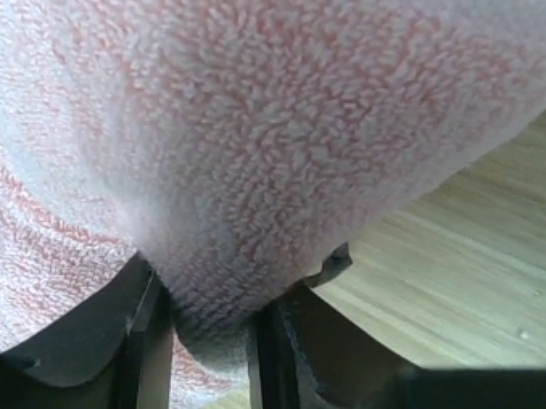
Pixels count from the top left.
Question: how far the spot at pixel [314, 314] from the spot at pixel [128, 332]
Use m. Digits only.
Answer: 0.03

Question: Please determine whether the spot at pixel [490, 385] is closer to the camera than the spot at pixel [314, 314].
Answer: Yes.

Question: What's the distance from my viewpoint to the spot at pixel [316, 148], in m? Digits only.
Answer: 0.09

